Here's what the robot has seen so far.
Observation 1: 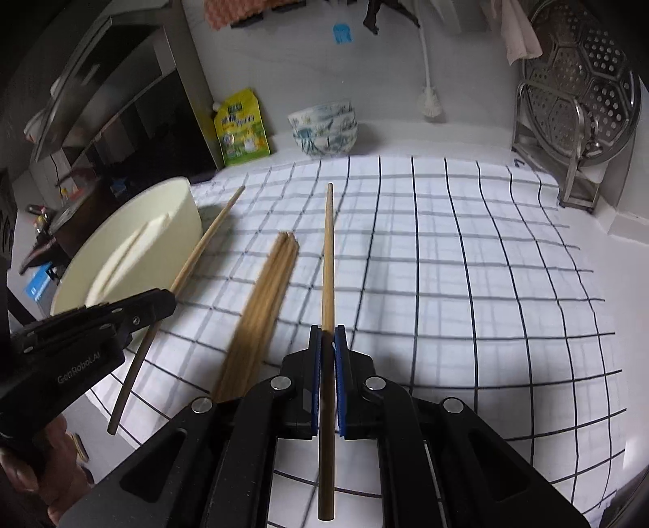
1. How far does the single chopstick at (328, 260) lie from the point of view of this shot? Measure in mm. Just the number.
163
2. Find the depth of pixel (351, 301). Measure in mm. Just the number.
209
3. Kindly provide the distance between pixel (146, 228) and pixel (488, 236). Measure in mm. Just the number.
531
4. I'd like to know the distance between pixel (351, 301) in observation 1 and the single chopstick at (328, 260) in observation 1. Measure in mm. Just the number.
60
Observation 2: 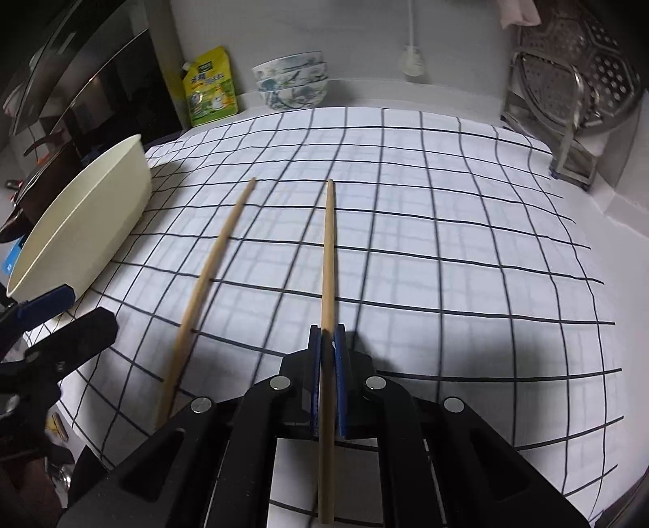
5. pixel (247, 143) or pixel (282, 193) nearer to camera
pixel (282, 193)
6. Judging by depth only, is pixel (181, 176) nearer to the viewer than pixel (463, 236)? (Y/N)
N
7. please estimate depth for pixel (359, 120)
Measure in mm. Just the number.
267
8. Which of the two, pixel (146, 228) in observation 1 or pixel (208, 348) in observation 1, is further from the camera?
pixel (146, 228) in observation 1
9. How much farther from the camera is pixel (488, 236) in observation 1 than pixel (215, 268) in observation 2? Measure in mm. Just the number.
55
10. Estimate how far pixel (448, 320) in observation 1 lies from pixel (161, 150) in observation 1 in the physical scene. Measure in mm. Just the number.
725
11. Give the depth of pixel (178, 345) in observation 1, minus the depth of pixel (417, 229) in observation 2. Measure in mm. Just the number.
40
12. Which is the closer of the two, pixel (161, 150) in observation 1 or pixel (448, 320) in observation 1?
pixel (448, 320) in observation 1
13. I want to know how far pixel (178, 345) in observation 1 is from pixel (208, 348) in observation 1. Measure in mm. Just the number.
39
